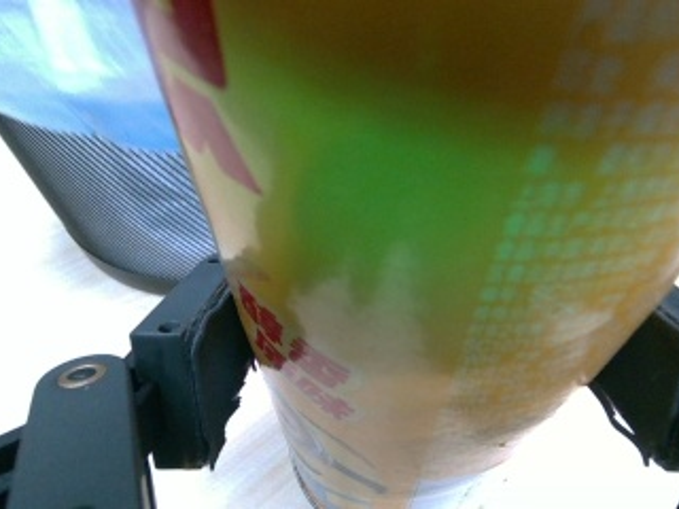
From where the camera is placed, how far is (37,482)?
5.0 cm

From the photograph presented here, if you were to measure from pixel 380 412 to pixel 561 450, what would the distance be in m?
0.19

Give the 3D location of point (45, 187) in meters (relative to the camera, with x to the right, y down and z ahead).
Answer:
(-0.145, -0.033, 0.239)

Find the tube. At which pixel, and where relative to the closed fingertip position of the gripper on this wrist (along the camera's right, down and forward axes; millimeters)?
[433, 264], offset (-9, -7, -69)

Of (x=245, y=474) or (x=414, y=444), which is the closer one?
(x=414, y=444)

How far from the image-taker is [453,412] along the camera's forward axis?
65 mm

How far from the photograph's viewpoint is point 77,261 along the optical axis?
0.939 ft

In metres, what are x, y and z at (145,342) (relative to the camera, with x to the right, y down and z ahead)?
(-0.029, 0.013, 0.071)

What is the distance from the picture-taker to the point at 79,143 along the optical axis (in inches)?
7.89

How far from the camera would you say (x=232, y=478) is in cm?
20.6

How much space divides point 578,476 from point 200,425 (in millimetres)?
198

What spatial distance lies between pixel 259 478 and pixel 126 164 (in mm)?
148

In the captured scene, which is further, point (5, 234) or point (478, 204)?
point (5, 234)

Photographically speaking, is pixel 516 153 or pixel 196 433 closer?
pixel 516 153

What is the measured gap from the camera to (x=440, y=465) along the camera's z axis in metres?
0.08

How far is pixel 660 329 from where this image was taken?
71 millimetres

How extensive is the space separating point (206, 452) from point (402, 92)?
66 millimetres

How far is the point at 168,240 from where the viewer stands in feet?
0.78
